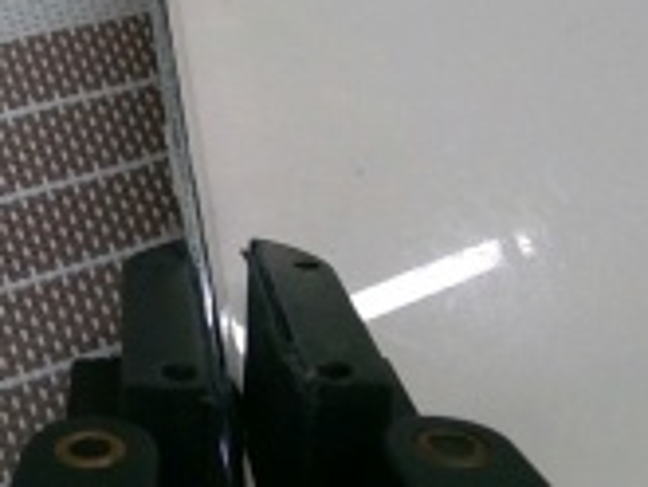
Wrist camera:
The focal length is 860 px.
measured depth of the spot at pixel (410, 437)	2.9 inches
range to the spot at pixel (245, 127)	4.6 inches
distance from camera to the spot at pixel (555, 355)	4.7 inches
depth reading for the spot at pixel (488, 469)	2.8 inches
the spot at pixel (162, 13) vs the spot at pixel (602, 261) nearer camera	the spot at pixel (162, 13)
